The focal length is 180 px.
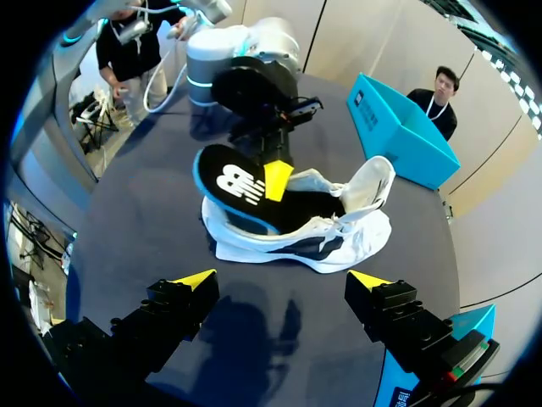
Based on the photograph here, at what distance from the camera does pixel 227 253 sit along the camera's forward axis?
0.754ft

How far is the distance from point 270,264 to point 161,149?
33.4 cm

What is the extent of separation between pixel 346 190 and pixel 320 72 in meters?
1.60

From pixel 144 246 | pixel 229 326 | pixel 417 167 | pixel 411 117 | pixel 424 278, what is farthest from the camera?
pixel 411 117

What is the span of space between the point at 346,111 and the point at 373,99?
6.31 inches

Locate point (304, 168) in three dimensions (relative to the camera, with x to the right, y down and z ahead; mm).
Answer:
(43, -81, 353)

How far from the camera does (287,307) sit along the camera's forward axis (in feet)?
0.74

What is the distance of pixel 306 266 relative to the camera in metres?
0.26

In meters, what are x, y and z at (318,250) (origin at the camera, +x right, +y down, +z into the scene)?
(0.044, 0.052, 0.215)

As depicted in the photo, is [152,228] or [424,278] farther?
[424,278]

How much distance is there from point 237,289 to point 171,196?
7.62 inches

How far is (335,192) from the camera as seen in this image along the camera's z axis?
0.21 m

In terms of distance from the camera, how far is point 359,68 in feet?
3.75

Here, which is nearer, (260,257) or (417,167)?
(260,257)

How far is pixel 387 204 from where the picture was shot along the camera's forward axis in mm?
355

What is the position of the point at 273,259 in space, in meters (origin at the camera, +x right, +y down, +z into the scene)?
(-0.013, 0.075, 0.255)

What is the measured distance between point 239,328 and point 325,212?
19.5cm

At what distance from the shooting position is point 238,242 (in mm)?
191

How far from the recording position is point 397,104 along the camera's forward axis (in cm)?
52.9

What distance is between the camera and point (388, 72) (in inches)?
43.38

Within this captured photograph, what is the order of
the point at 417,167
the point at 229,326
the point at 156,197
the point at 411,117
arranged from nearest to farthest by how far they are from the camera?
the point at 229,326, the point at 156,197, the point at 417,167, the point at 411,117

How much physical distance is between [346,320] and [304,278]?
0.10 metres
